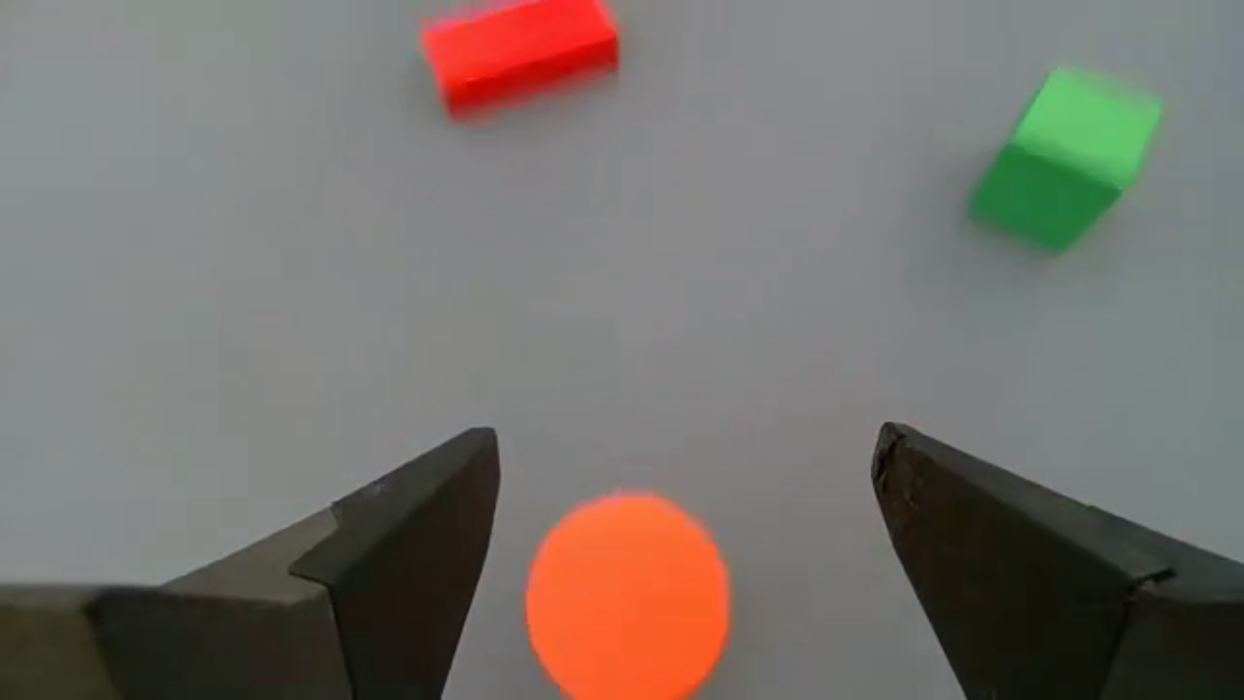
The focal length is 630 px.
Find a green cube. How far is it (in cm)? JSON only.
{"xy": [1064, 158], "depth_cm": 15.6}
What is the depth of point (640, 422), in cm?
16.0
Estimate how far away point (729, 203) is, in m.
0.188
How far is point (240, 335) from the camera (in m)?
0.175
